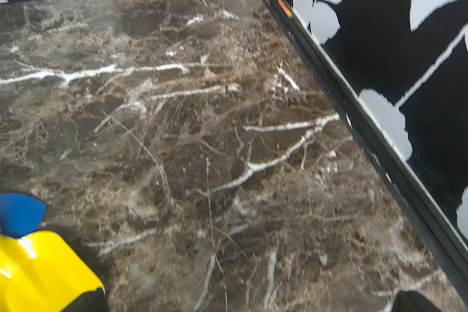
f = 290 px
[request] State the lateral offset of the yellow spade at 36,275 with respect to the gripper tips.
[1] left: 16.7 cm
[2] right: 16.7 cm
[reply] 1
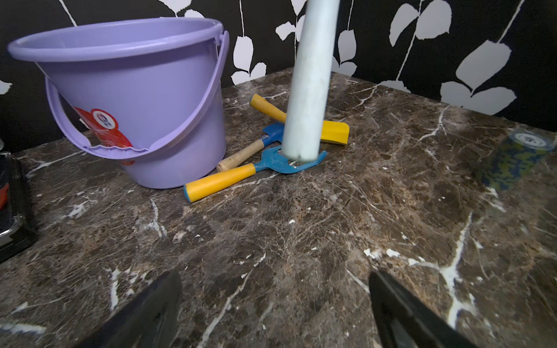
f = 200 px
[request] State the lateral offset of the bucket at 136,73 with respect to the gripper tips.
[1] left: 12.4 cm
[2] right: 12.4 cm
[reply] 1
